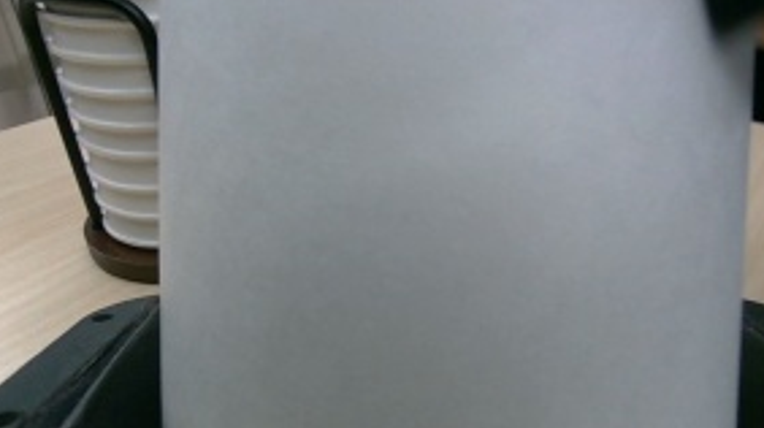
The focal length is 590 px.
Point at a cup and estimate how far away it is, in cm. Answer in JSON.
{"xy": [445, 264], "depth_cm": 5.3}
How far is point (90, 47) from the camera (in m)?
0.234
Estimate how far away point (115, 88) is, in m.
0.240
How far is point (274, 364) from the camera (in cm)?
5.9
